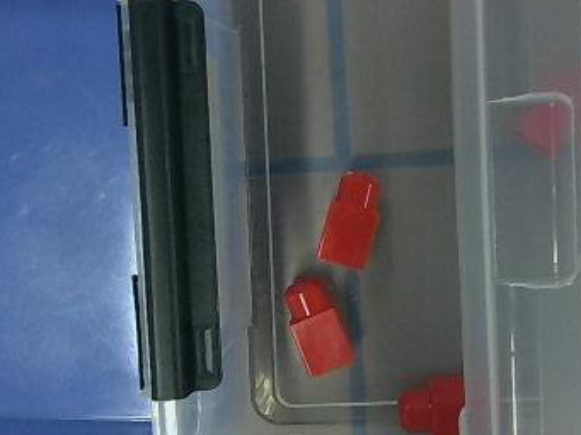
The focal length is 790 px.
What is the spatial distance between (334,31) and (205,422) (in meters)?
0.258

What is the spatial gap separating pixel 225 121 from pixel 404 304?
6.58 inches

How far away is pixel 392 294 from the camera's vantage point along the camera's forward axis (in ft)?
1.710

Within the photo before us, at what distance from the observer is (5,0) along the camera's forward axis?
1.687 ft

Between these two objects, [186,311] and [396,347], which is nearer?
[186,311]

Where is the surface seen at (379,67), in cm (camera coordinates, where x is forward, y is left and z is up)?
(50.9, -5.7, 9.6)

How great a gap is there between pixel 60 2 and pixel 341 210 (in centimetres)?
22.5

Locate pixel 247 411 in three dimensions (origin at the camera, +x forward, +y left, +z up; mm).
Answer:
(529, 29, -131)

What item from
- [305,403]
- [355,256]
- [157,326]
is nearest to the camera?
[157,326]

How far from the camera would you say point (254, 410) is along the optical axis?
53.1 centimetres

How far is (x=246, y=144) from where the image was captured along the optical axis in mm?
516

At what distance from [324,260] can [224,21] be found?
16.0 cm

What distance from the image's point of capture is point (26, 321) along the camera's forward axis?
53.3 cm

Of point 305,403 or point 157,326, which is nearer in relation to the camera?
point 157,326

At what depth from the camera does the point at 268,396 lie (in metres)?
0.529

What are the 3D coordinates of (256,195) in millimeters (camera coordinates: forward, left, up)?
(519, 22, 14)

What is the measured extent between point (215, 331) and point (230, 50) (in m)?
0.212

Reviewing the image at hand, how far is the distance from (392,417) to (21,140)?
1.005 feet

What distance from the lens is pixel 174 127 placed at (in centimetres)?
34.5

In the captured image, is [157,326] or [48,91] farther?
[48,91]

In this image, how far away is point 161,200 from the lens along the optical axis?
1.126 feet

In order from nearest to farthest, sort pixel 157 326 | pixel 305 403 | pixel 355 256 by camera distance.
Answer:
pixel 157 326 → pixel 355 256 → pixel 305 403

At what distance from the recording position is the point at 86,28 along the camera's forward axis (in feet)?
1.686
